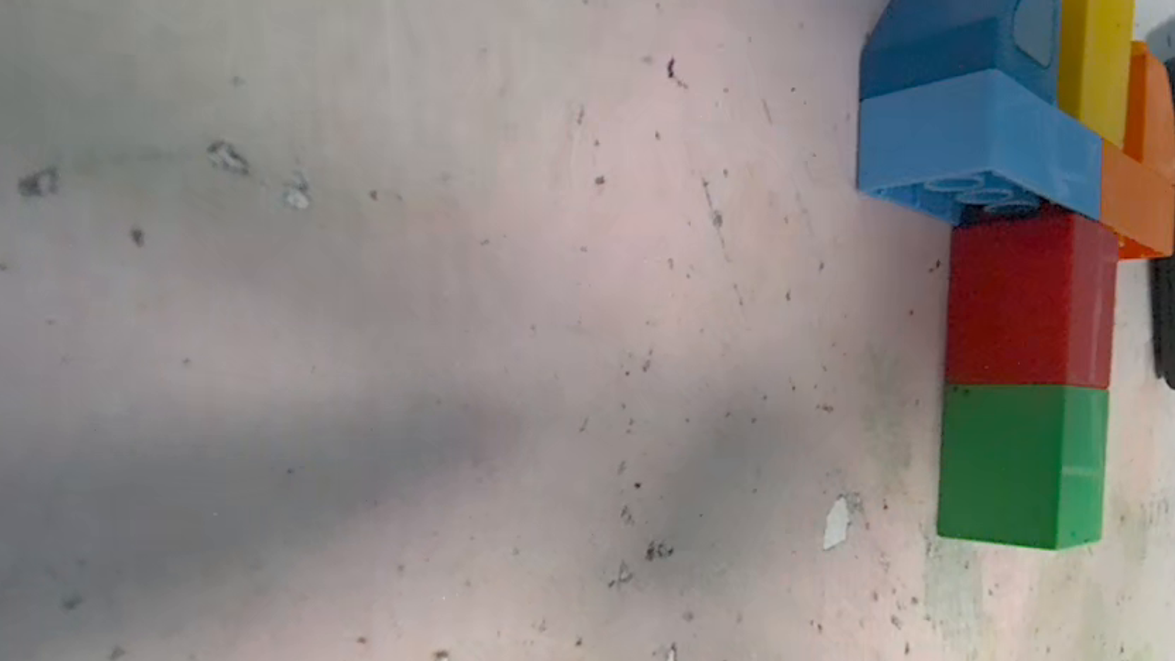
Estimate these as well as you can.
The depth of the small green brick located at (1021,435) is 9in.
